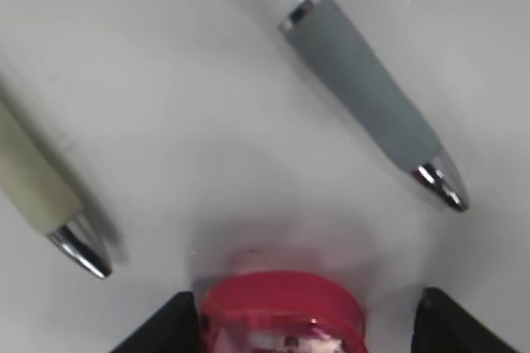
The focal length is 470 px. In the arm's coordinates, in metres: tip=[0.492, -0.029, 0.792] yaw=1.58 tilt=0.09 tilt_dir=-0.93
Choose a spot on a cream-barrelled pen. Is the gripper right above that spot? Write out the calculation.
Cream-barrelled pen: pixel (32, 184)
Spot straight below the gripper: (303, 304)
Gap right in the picture ≈ -0.059 m
Gap up in the picture ≈ 0.035 m
Picture right, in the arm's axes = (cos(yaw), sin(yaw)) = (cos(1.58), sin(1.58)) = (-0.009, 1.000)
Picture up, in the arm's axes = (-sin(yaw), cos(yaw)) = (-1.000, -0.009)
Move = gap right * picture right + gap up * picture up = -0.059 * (-0.009, 1.000) + 0.035 * (-1.000, -0.009) = (-0.034, -0.059) m
Target = tip + move = (0.492, -0.029) + (-0.034, -0.059) = (0.458, -0.088) m
Length of the move = sqrt((-0.034)^2 + (-0.059)^2) = 0.068 m
Lined up (within 0.02 m)? 0.068 >= 0.02, so no
